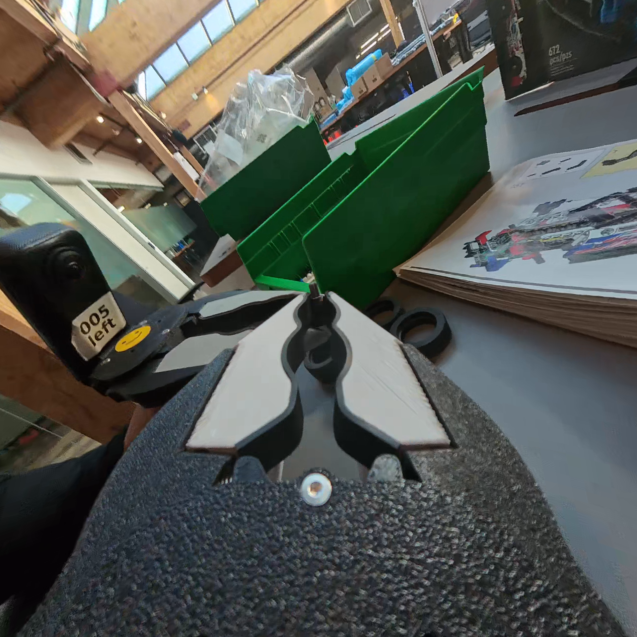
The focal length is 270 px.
camera range to the surface at (552, 352) ... 6 inches.
camera range to the surface at (179, 393) ... 3 inches.
camera range to the surface at (458, 145) ... 11 inches.
camera range to the surface at (138, 287) ... 157 inches.
camera range to the surface at (217, 310) ... 7 inches.
